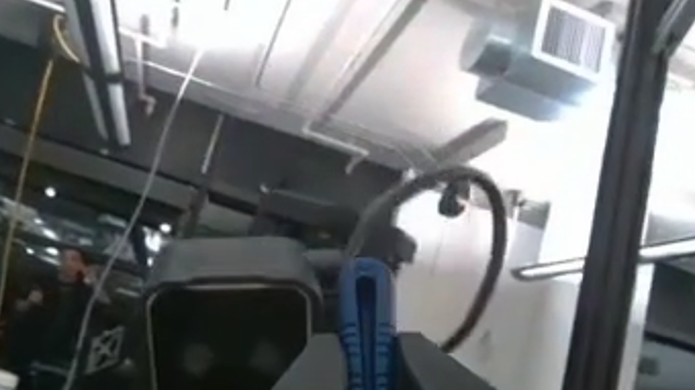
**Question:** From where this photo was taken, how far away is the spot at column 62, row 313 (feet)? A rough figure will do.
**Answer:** 14

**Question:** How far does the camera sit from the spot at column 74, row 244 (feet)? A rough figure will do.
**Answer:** 14

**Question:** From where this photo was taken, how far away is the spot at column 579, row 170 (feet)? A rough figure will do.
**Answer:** 13

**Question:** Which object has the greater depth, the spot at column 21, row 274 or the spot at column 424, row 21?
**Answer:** spot at column 21, row 274

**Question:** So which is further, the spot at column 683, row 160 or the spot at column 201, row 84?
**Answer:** spot at column 201, row 84

